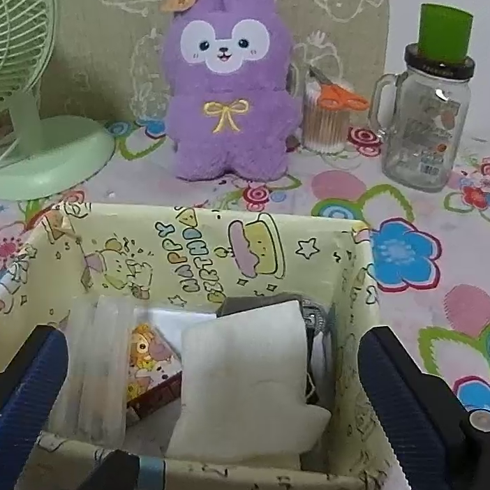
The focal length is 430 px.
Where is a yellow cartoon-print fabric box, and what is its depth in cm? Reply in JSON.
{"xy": [162, 257], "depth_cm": 26.8}
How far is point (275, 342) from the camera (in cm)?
20.2
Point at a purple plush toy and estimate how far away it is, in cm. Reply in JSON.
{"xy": [232, 112], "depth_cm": 40.7}
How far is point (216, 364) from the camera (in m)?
0.210
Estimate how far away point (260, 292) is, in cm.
27.0
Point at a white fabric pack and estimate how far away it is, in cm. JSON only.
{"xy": [243, 408], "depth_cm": 18.5}
